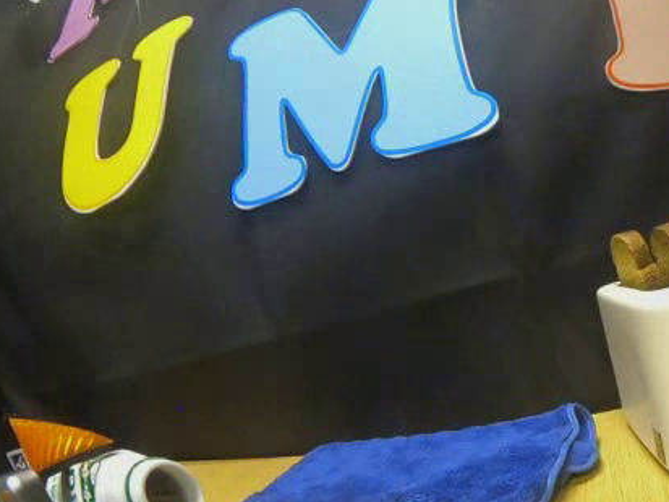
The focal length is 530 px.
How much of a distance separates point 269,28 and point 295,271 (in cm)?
41.1

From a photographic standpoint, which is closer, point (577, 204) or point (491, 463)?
point (491, 463)

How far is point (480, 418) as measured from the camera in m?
0.58

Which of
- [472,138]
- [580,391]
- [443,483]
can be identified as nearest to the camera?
[443,483]

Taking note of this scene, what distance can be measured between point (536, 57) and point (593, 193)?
210 millimetres

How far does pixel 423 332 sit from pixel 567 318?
0.566ft

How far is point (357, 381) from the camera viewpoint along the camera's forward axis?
643mm

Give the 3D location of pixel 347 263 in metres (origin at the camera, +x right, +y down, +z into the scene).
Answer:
(0.016, 0.017, 0.645)

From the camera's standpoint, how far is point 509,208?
0.57 m

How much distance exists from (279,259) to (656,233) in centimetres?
46.3

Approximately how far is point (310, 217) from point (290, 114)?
6.47 inches

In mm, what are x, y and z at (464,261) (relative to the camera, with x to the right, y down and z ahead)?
(150, 14, 587)

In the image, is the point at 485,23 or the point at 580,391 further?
the point at 485,23

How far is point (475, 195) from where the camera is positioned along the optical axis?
58.4 centimetres

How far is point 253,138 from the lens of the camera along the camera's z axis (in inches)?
28.27

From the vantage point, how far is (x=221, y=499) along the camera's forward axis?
0.59 metres

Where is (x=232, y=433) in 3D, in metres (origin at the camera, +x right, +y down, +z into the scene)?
(-0.181, 0.289, 0.747)

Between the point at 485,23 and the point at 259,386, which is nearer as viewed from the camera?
the point at 485,23

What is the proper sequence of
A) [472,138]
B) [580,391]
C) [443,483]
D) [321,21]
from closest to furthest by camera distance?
[443,483] → [580,391] → [472,138] → [321,21]

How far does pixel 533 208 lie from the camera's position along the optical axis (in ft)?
1.83

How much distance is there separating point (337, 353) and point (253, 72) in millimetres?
461

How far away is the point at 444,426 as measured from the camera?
597 mm

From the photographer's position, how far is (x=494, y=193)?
57.5 cm
